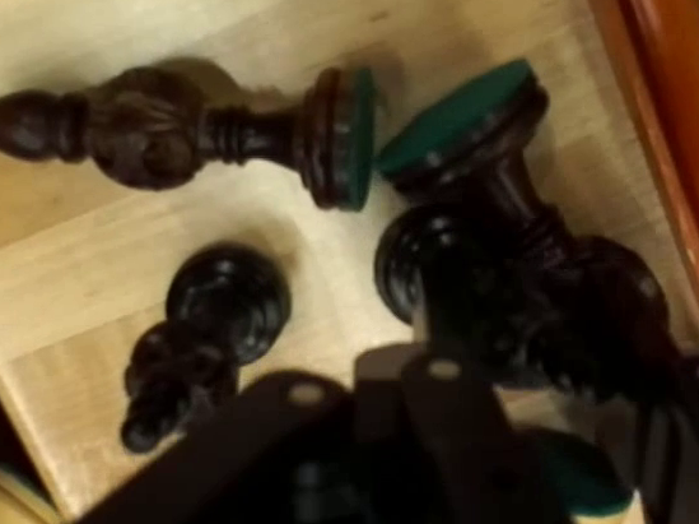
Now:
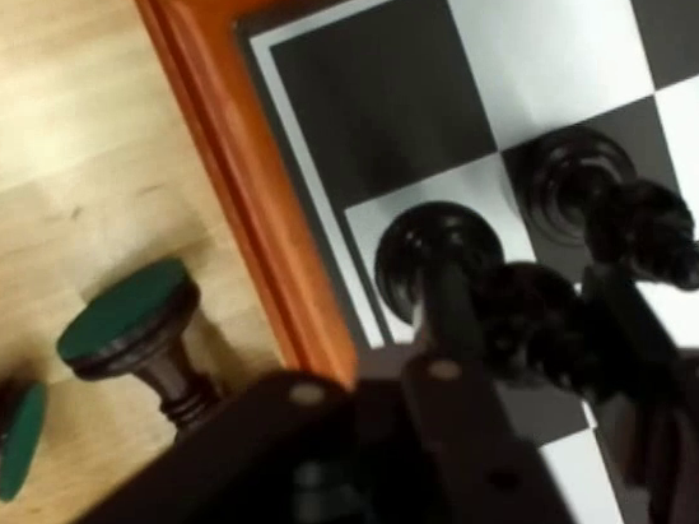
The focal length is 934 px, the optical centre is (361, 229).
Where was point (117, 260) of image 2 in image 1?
[448, 68]
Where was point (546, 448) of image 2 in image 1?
out of view
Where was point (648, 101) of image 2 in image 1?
out of view
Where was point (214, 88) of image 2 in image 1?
out of view
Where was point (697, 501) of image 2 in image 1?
on the gripper
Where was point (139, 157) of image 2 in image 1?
out of view
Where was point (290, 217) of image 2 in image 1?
out of view
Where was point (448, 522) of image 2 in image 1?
on the gripper
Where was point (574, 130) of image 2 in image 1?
out of view
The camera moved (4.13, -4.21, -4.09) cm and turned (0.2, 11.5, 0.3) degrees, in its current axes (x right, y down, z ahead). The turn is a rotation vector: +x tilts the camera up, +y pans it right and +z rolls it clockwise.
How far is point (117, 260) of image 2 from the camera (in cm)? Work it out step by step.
Match in image 1: (448, 68)
Lens distortion: small
Corrected for the turn = (448, 68) rotated by (-0.2, -11.5, -0.3) degrees = (259, 71)
Shift in y = 71 - 260 = -189 px
Pixels from centre = 71 - 229 = -158 px
Depth = (focal length * move down - pixels from centre * move ahead) / shift = (934 * (-4.21) - (-158) * (-4.09)) / (-189) = (-3932.14 - 646.22) / (-189) = -4578.36 / (-189) = 24.2 cm
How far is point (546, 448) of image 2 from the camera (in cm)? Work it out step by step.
Match in image 1: out of view, so can't triangulate
Depth ≈ 24.3 cm
